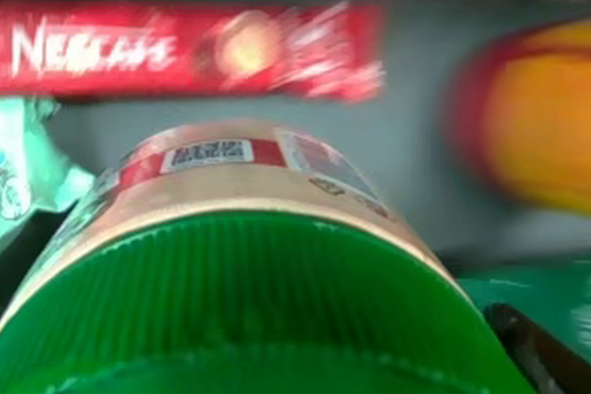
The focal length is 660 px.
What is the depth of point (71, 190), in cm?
19.9
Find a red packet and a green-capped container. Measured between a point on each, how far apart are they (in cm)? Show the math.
Red packet: at (3, 47), depth ≈ 18.1 cm
Green-capped container: at (245, 342), depth ≈ 5.9 cm
Difference across the image ≈ 7.8 cm
Depth difference = 18.1 − 5.9 = 12.2 cm
Distance = √(difference across the image² + depth difference²) = √(7.8² + 12.2²) = 14.5 cm
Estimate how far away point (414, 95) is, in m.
0.234
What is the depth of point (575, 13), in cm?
23.5
